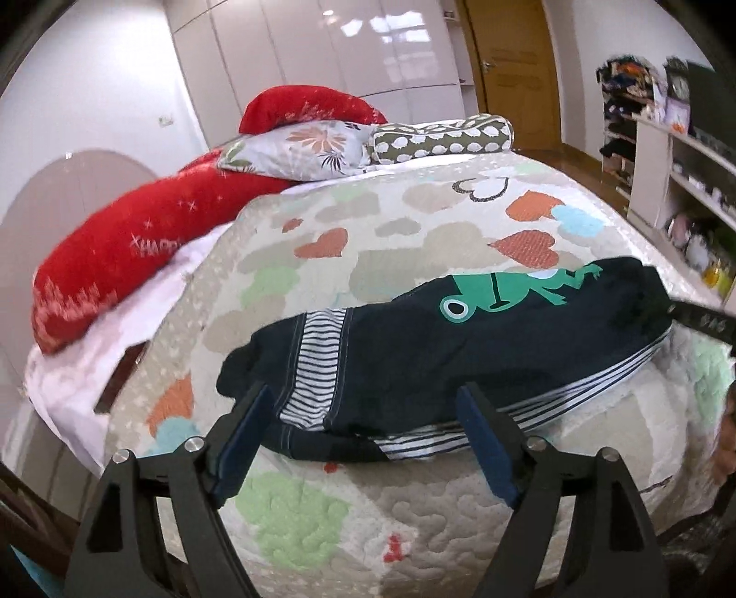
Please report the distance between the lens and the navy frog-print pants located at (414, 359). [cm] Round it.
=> 22cm
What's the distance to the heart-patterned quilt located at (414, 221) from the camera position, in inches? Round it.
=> 17in
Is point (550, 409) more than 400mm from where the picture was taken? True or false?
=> False
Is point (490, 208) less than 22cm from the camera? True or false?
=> False
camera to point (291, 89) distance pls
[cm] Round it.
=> 65cm
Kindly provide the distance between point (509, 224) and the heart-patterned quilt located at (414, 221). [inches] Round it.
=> 6in
